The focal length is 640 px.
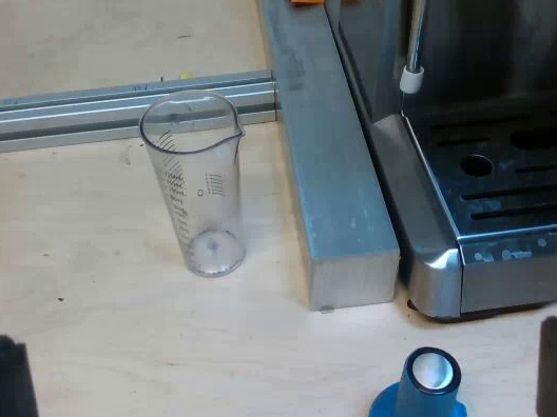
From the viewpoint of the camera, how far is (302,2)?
52.7 centimetres

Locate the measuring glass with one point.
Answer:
(195, 187)

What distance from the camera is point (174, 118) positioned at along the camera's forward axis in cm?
36.4

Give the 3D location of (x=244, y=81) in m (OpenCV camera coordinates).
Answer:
(-0.027, -0.100, 0.505)

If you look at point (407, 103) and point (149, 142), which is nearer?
point (149, 142)

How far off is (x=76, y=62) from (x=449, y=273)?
39.7cm

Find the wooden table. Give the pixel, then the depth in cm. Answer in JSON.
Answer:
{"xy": [84, 277], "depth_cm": 41.5}

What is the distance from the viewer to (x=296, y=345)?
37.4 cm

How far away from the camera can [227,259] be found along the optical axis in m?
0.404

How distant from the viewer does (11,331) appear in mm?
389

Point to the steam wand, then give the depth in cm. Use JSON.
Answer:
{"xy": [414, 35], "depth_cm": 38.2}

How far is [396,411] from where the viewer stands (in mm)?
314

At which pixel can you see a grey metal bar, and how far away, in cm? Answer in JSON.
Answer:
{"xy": [332, 172], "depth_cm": 40.0}

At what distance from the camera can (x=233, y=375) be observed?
36.3 centimetres

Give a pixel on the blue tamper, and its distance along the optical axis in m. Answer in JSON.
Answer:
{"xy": [420, 414], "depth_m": 0.296}

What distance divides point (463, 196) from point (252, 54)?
0.901 ft

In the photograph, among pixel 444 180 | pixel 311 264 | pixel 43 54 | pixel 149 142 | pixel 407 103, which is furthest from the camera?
pixel 43 54

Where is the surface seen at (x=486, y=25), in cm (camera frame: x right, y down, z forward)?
(12.5, -11.0, 39.2)

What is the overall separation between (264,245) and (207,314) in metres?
0.064

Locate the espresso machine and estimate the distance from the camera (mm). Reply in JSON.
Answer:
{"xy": [517, 87], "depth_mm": 428}

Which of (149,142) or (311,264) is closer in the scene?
(149,142)

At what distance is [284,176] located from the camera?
1.548 ft

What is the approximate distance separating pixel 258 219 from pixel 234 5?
282mm
